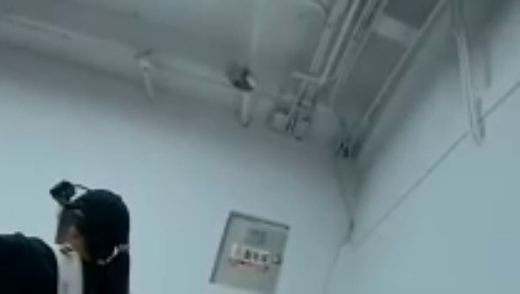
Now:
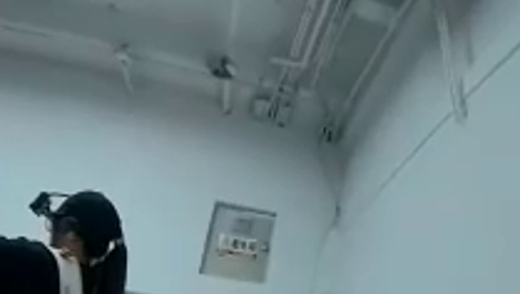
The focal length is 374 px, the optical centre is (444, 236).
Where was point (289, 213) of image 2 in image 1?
[303, 226]
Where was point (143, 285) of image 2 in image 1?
[152, 290]
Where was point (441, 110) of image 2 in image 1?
[459, 129]
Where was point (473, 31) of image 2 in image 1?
[493, 51]
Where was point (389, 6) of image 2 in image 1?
[409, 25]
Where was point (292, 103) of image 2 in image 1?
[310, 117]
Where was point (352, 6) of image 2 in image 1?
[372, 23]
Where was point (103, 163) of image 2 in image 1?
[119, 165]
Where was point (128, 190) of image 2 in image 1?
[141, 193]
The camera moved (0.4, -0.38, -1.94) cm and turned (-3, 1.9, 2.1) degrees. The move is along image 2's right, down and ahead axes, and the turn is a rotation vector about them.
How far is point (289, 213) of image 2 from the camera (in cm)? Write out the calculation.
Same point in image 1: (303, 226)
Lens distortion: too large to triangulate
Depth ≈ 273.0 cm
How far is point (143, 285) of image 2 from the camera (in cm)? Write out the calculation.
Same point in image 1: (152, 290)
Lens distortion: too large to triangulate
Depth ≈ 206.6 cm
